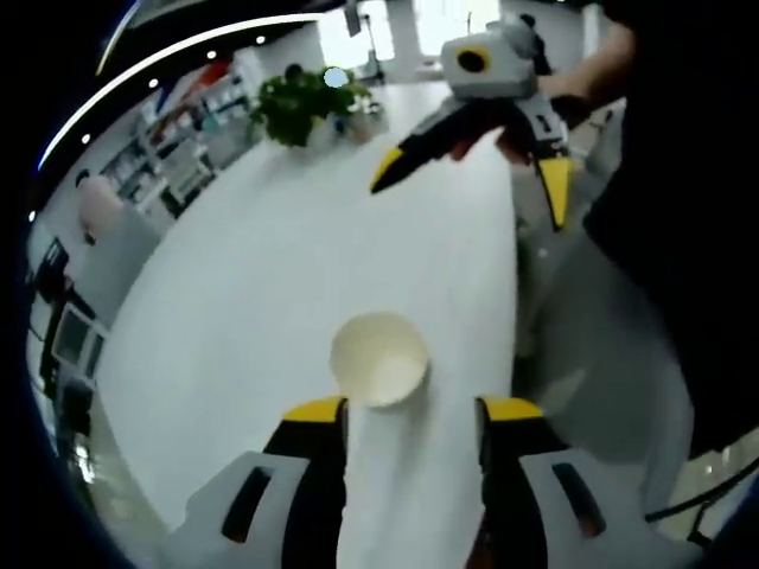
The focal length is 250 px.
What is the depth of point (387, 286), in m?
0.352
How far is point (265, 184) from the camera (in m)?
0.635
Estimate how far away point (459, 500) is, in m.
0.188
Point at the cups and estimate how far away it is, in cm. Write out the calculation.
Position in the image: (380, 359)
Endpoints: (334, 376), (422, 341)
Apparent span = √((422 − 334)² + (376 − 341)²) = 95 px
Actual span ≈ 6.8 cm
Depth = focal length × actual span / apparent span = 250 × 6.8 / 95 = 17.9 cm
